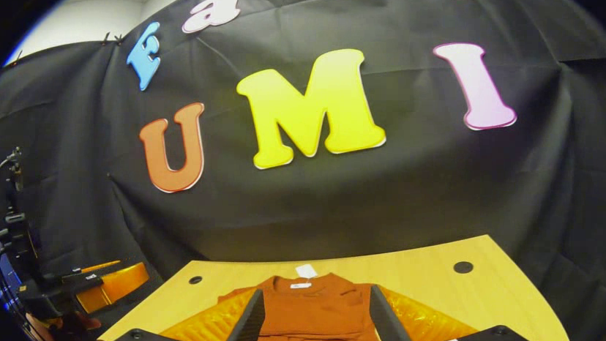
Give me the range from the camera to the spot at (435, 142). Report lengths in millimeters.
approx. 566 mm

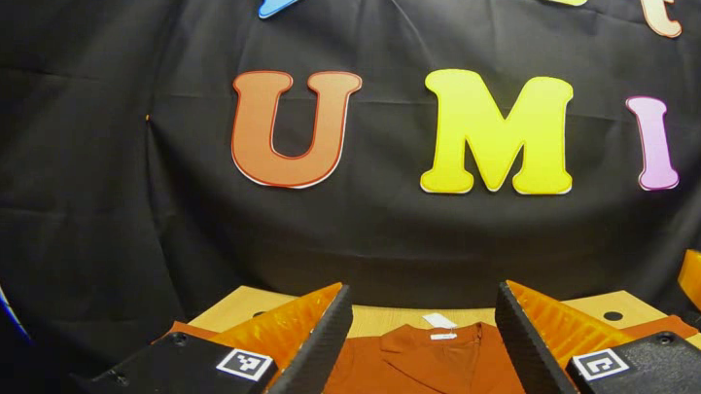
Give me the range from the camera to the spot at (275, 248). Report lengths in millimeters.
approx. 638 mm

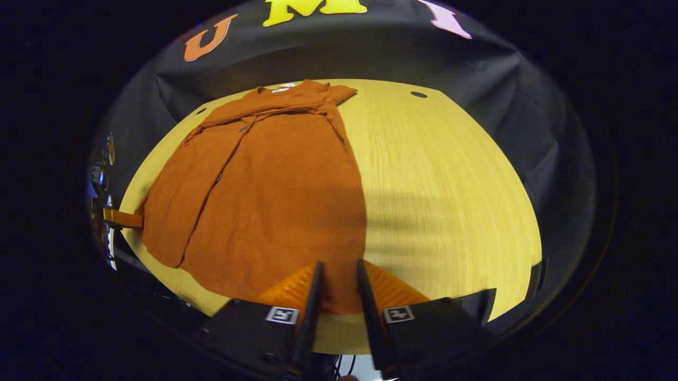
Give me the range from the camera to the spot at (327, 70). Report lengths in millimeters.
approx. 477 mm

